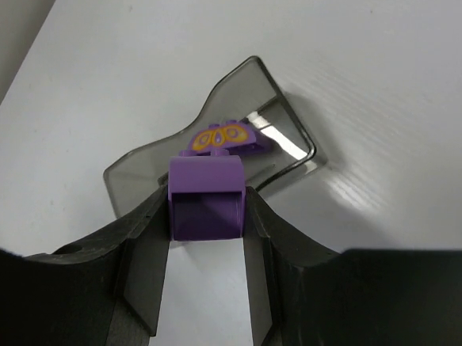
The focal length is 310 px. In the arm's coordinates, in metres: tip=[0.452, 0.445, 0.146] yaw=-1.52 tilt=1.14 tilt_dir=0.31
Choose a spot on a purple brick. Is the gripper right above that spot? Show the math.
Purple brick: at (205, 195)
Going straight down, the gripper lands at: (207, 193)
Gap right in the image ≈ 0.008 m
Gap up in the image ≈ -0.002 m
Image right, in the arm's axes = (cos(yaw), sin(yaw)) = (cos(-1.52), sin(-1.52)) = (0.051, -0.999)
Image up, in the arm's axes = (-sin(yaw), cos(yaw)) = (0.999, 0.051)
Move = gap right * image right + gap up * image up = 0.008 * (0.051, -0.999) + (-0.002) * (0.999, 0.051) = (-0.002, -0.008) m
New position = tip + move = (0.452, 0.445) + (-0.002, -0.008) = (0.450, 0.437) m
Length of the move = sqrt((-0.002)^2 + (-0.008)^2) = 0.008 m
Lined up (within 0.02 m)? 0.008 < 0.02, so yes
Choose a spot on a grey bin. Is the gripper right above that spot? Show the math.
Grey bin: at (137, 176)
Going straight down, the gripper lands at: (207, 193)
Gap right in the image ≈ -0.121 m
Gap up in the image ≈ 0.025 m
Image right, in the arm's axes = (cos(yaw), sin(yaw)) = (cos(-1.52), sin(-1.52)) = (0.051, -0.999)
Image up, in the arm's axes = (-sin(yaw), cos(yaw)) = (0.999, 0.051)
Move = gap right * image right + gap up * image up = -0.121 * (0.051, -0.999) + 0.025 * (0.999, 0.051) = (0.019, 0.122) m
New position = tip + move = (0.452, 0.445) + (0.019, 0.122) = (0.471, 0.567) m
Length of the move = sqrt(0.019^2 + 0.122^2) = 0.123 m
Lined up (within 0.02 m)? 0.123 >= 0.02, so no
